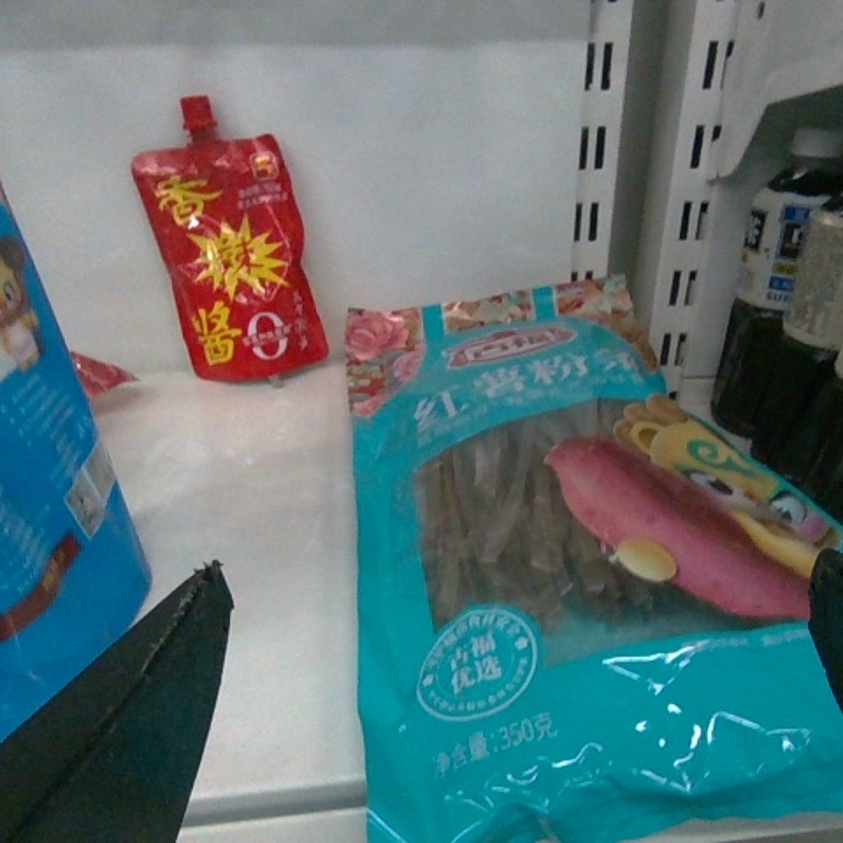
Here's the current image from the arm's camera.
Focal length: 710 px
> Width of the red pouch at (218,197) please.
3.5 inches
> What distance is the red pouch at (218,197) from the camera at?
17.3 inches
